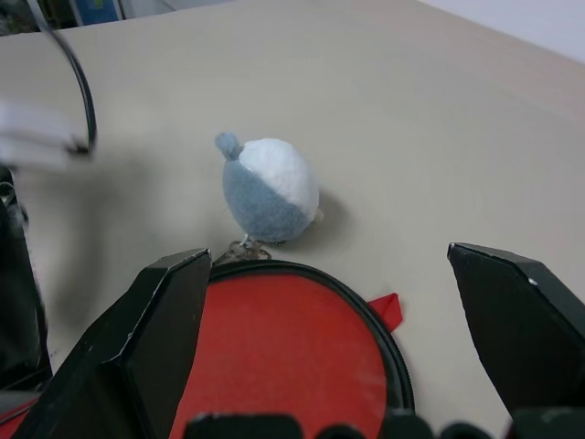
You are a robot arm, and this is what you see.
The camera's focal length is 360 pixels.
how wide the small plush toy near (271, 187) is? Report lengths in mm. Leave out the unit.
67
